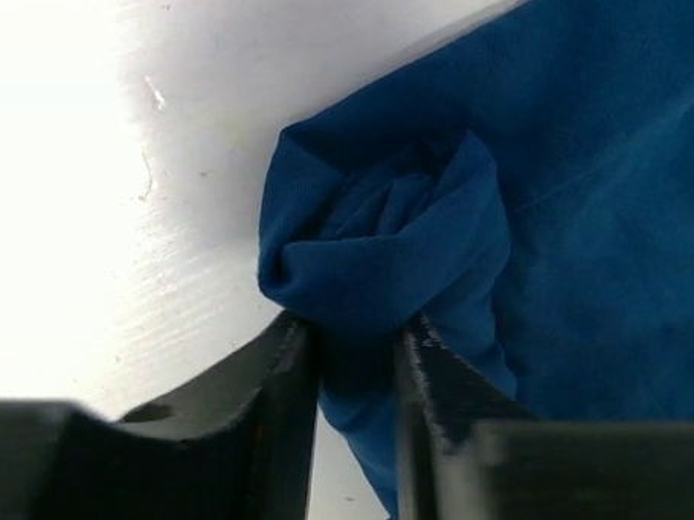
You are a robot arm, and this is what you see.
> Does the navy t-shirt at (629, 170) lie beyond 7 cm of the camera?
yes
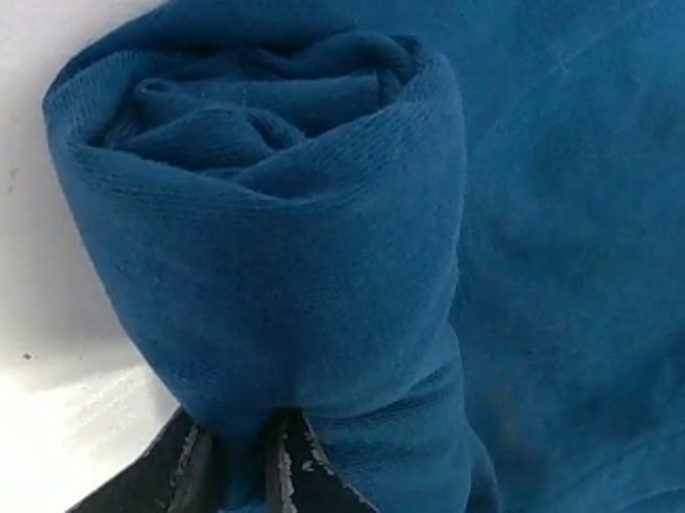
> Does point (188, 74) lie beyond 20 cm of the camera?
no
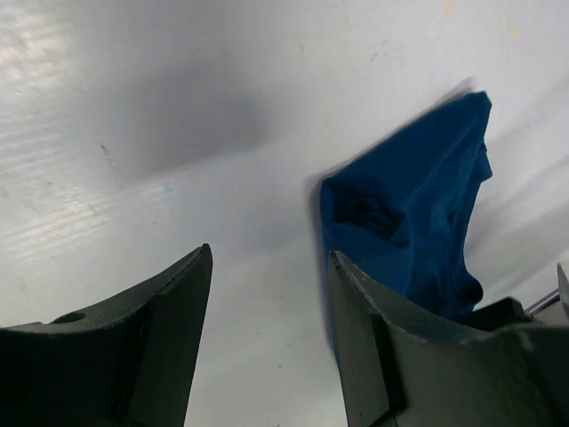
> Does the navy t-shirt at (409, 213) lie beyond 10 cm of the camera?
yes
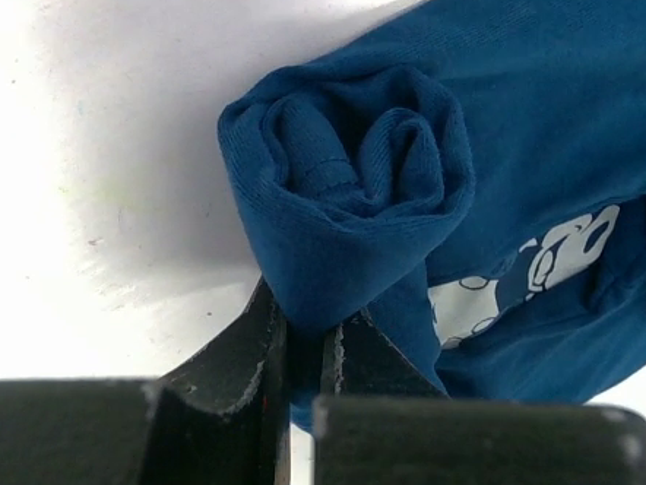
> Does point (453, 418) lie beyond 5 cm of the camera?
no
